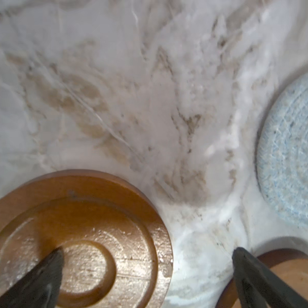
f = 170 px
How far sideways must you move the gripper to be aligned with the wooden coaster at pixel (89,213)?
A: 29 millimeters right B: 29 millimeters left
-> B
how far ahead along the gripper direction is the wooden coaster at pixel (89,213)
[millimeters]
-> 10 millimeters
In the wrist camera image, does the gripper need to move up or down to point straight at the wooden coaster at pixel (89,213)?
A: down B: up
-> B
